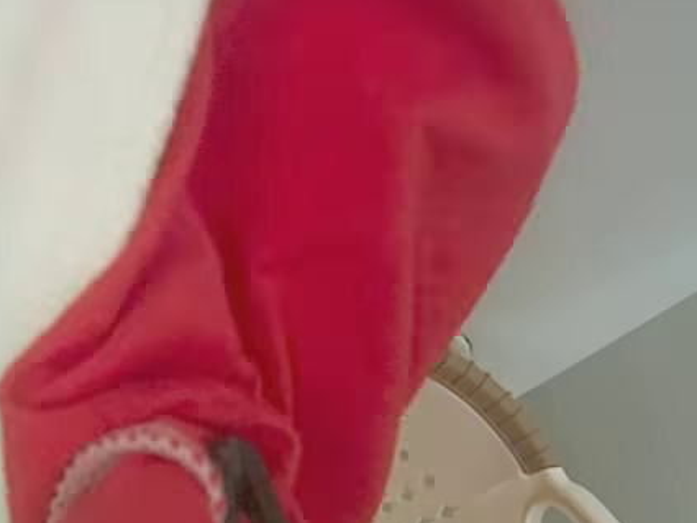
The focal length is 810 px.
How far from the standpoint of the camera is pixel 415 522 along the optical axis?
292 millimetres

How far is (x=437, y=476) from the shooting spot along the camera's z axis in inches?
11.02

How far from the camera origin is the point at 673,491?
0.51m

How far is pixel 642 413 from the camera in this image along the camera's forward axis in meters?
0.52

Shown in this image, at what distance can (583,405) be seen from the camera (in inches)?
19.93

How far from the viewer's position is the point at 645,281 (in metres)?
0.30
